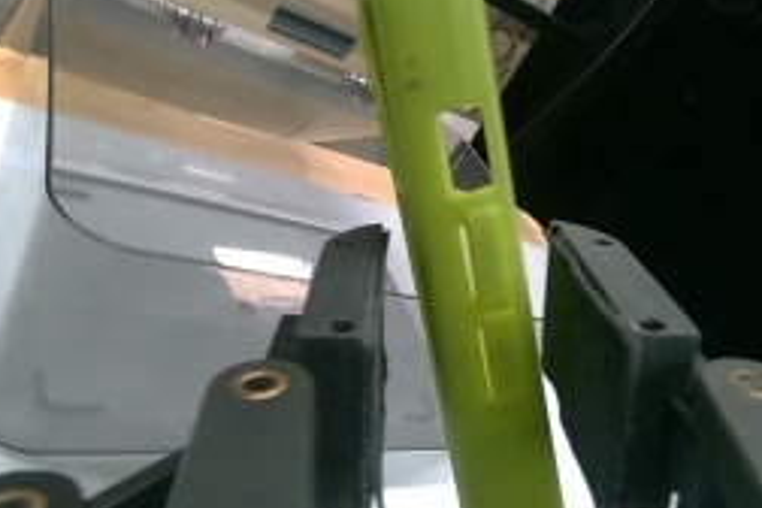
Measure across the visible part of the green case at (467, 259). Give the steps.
True span ≈ 1.5 cm
Endpoints: (414, 268), (519, 251)
Span in pixels = sqrt((519 - 414)^2 + (268 - 251)^2) = 106 px
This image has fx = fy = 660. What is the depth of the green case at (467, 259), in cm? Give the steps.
Depth = focal length * true span / span in pixels = 660 * 1.5 / 106 = 9.3 cm
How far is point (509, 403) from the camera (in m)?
0.095
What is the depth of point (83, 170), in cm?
33.7
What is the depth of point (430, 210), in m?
0.091
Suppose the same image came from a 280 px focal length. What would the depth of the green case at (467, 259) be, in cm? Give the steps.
Depth = focal length * true span / span in pixels = 280 * 1.5 / 106 = 4.0 cm
